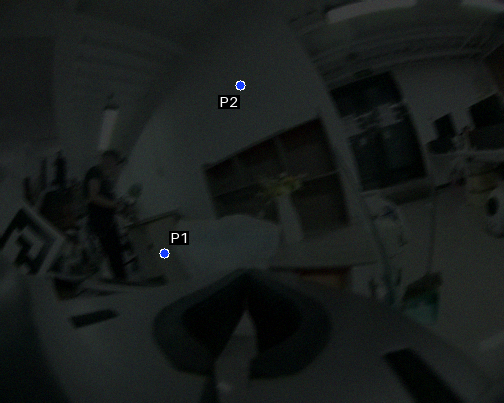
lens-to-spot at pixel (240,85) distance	898 mm
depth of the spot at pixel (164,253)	1182 mm
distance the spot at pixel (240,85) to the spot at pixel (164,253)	1565 mm
